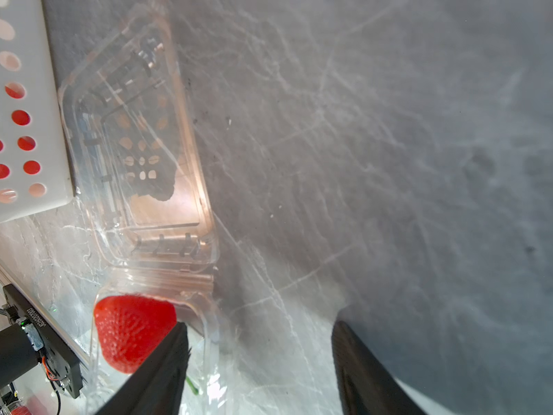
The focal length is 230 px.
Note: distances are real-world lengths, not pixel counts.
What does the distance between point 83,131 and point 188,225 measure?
10.2 centimetres

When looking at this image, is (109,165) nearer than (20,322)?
Yes

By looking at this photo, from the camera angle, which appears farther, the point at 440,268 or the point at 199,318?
the point at 199,318

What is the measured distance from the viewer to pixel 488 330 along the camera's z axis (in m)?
0.07

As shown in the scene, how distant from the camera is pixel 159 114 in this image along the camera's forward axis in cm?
11.2

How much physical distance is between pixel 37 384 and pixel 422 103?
64.4 centimetres

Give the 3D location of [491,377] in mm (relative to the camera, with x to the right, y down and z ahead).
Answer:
(67, 49, 78)

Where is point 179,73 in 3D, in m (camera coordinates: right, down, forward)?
(-0.044, -0.056, 0.100)

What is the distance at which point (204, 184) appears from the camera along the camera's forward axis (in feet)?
0.36

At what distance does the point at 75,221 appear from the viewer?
184 millimetres

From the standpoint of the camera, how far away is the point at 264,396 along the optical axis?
0.428 feet

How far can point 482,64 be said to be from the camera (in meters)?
0.06

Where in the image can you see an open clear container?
(155,247)

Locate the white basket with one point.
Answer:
(8, 202)

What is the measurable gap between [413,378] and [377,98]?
0.09 metres

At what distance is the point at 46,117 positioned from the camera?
14.4 centimetres

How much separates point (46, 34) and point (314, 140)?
0.618 ft

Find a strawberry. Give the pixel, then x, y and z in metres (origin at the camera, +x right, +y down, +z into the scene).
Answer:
(133,330), at (-0.075, 0.060, 0.118)

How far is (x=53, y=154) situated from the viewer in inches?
5.98

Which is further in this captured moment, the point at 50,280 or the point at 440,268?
the point at 50,280
